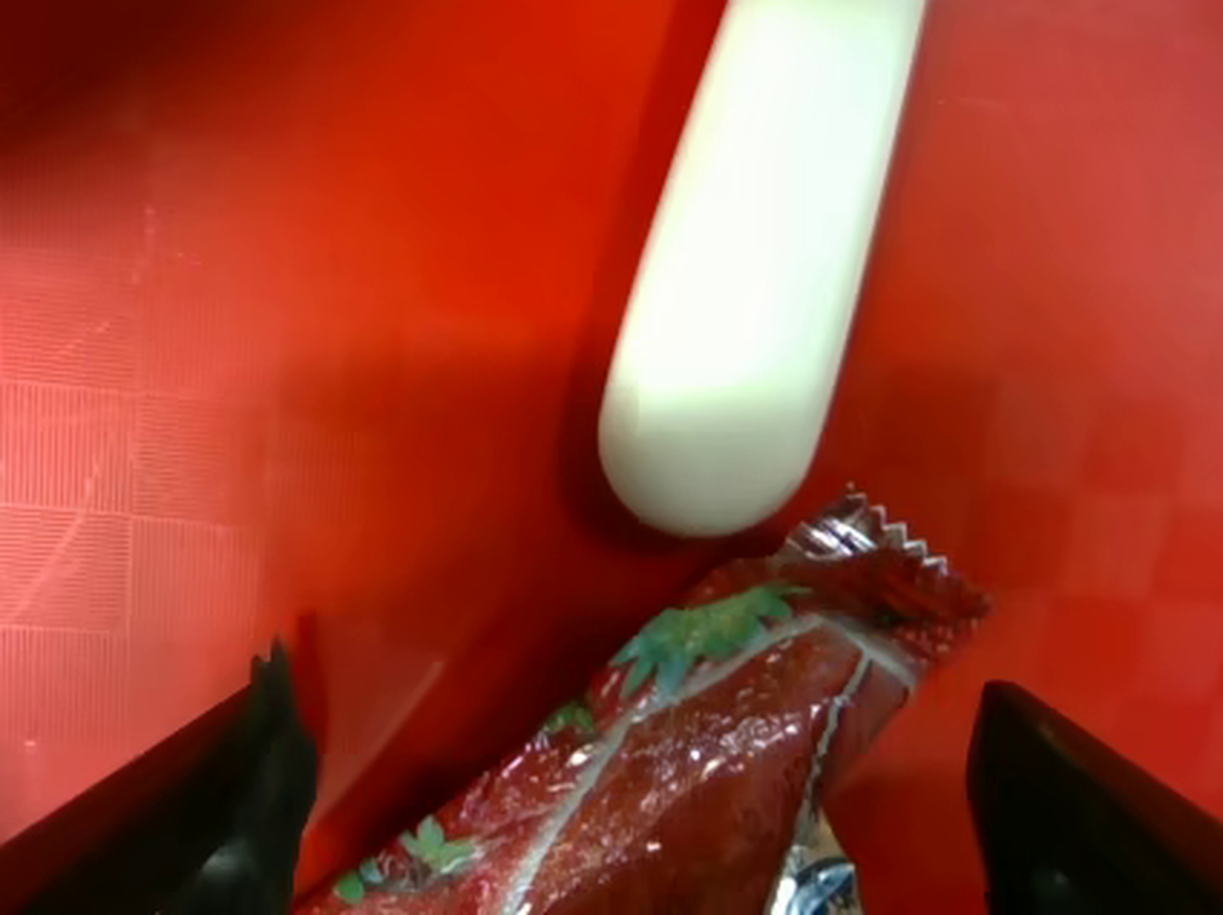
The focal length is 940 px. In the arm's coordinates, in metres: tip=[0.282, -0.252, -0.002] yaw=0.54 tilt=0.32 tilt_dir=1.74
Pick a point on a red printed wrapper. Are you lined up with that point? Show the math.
Red printed wrapper: pixel (712, 700)
Where the gripper would land: (631, 729)
Offset right in the picture ~ 0.008 m
Offset up in the picture ~ 0.005 m
Picture right, in the arm's axes = (cos(yaw), sin(yaw)) = (cos(0.54), sin(0.54)) = (0.858, 0.514)
Picture up, in the arm's axes = (-sin(yaw), cos(yaw)) = (-0.514, 0.858)
Move = offset right * picture right + offset up * picture up = 0.008 * (0.858, 0.514) + 0.005 * (-0.514, 0.858) = (0.004, 0.008) m
New position = tip + move = (0.282, -0.252) + (0.004, 0.008) = (0.286, -0.244) m
Length of the move = sqrt(0.004**2 + 0.008**2) = 0.009 m
Lined up (within 0.02 m)? 0.009 < 0.02, so yes
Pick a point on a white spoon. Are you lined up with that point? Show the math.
White spoon: pixel (769, 199)
Where the gripper would land: (631, 729)
Offset right in the picture ~ 0.012 m
Offset up in the picture ~ 0.052 m
Picture right, in the arm's axes = (cos(yaw), sin(yaw)) = (cos(0.54), sin(0.54)) = (0.858, 0.514)
Picture up, in the arm's axes = (-sin(yaw), cos(yaw)) = (-0.514, 0.858)
Move = offset right * picture right + offset up * picture up = 0.012 * (0.858, 0.514) + 0.052 * (-0.514, 0.858) = (-0.016, 0.051) m
New position = tip + move = (0.282, -0.252) + (-0.016, 0.051) = (0.266, -0.201) m
Length of the move = sqrt((-0.016)**2 + 0.051**2) = 0.053 m
Lined up (within 0.02 m)? 0.053 >= 0.02, so no
